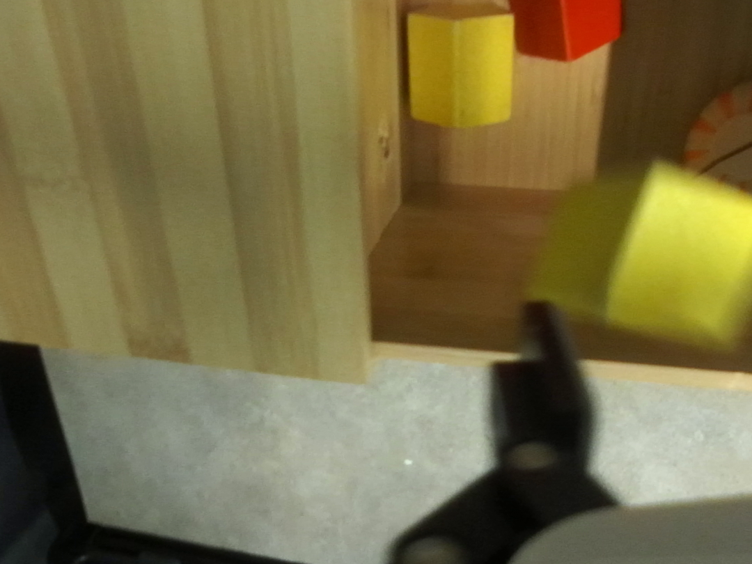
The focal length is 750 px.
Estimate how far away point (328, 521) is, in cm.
50.7
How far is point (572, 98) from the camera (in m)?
0.33
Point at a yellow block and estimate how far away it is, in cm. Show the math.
Location: (461, 36)
Edge pixels: (460, 6), (460, 127)
Apparent size = 127 - 6 = 121 px
Actual size ≈ 4.5 cm
Depth = focal length * actual size / apparent size = 750 * 4.5 / 121 = 27.9 cm
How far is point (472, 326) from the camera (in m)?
0.24
